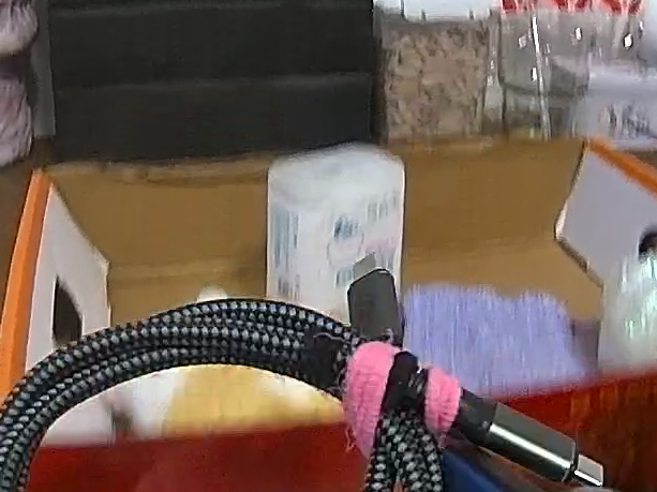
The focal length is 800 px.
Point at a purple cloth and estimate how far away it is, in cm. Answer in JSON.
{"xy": [501, 343], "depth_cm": 36.7}
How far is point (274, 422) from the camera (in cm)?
22.7
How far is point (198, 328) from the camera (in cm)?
15.9
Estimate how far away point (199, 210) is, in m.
0.448
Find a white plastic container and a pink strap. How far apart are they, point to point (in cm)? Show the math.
White plastic container: pixel (334, 208), depth ~ 36.5 cm
Pink strap: pixel (370, 362), depth ~ 15.0 cm
Gap in the image plane ~ 5.0 cm
Depth gap = 36.5 - 15.0 = 21.5 cm
Straight-line distance = sqrt(gap in the image plane**2 + depth gap**2) = sqrt(5.0**2 + 21.5**2) = 22.1 cm
